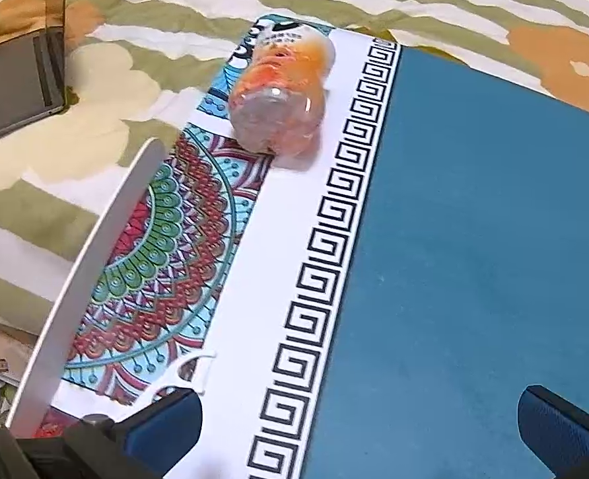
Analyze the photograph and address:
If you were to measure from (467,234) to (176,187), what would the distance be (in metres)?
0.18

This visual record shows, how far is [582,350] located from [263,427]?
0.19 meters

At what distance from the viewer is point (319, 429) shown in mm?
223

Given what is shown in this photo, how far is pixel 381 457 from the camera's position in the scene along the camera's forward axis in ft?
0.71

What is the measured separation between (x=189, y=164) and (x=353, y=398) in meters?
0.17

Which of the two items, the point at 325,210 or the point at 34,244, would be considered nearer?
the point at 325,210

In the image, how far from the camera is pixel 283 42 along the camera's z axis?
29.9cm

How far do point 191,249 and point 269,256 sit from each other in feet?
0.14

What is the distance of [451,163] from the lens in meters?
0.33

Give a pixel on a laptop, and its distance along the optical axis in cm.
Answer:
[7,86], 60.7 cm

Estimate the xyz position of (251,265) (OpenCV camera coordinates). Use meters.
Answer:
(-0.024, 0.014, 0.271)

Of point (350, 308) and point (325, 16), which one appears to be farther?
point (325, 16)

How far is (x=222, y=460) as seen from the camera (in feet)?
0.69

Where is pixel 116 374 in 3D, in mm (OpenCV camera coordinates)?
(-89, 64, 226)

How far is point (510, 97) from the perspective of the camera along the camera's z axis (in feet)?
1.24

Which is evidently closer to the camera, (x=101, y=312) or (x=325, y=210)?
(x=101, y=312)

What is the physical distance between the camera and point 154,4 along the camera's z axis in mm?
743

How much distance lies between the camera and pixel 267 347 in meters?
0.24

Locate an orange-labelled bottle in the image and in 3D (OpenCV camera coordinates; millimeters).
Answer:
[281, 86], at (-9, -87, 272)
